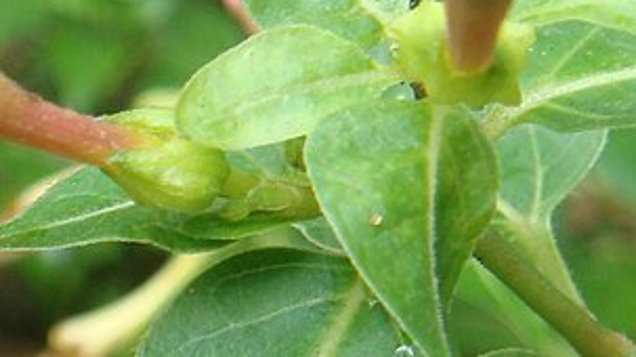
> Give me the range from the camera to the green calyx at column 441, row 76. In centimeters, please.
18.9 cm
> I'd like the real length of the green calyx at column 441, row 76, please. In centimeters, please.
1.2 cm
